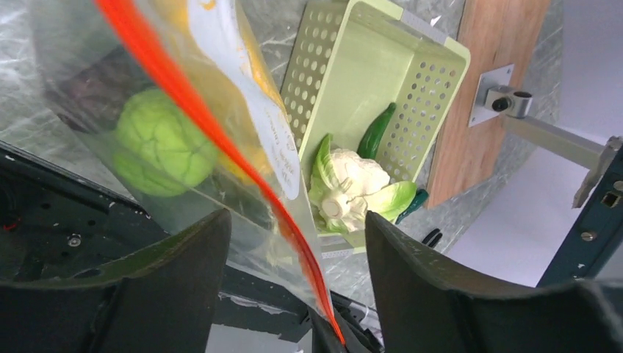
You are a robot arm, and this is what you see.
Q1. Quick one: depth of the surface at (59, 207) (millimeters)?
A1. approximately 288 mm

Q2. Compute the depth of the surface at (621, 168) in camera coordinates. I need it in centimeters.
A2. approximately 31.0 cm

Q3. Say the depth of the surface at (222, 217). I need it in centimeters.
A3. approximately 13.2 cm

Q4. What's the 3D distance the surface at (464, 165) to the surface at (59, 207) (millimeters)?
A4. approximately 666 mm

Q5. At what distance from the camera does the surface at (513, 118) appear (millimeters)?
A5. approximately 545 mm

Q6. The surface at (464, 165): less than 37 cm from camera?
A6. no

